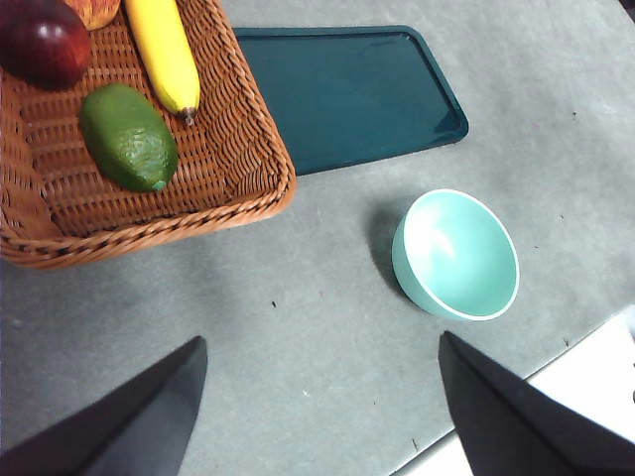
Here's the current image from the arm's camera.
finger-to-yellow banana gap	32 centimeters
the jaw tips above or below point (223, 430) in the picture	Above
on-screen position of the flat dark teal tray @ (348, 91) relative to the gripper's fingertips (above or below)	Above
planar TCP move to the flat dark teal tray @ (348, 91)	Right: 2 centimeters / up: 5 centimeters
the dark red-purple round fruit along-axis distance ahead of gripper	22 centimeters
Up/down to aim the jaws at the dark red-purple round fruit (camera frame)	Up
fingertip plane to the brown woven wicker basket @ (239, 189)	26 centimeters
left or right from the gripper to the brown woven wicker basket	Left
